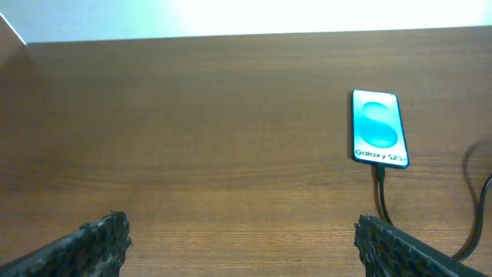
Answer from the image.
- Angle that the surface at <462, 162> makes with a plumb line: 90°
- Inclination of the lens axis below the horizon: 50°
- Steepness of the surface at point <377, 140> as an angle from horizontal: 2°
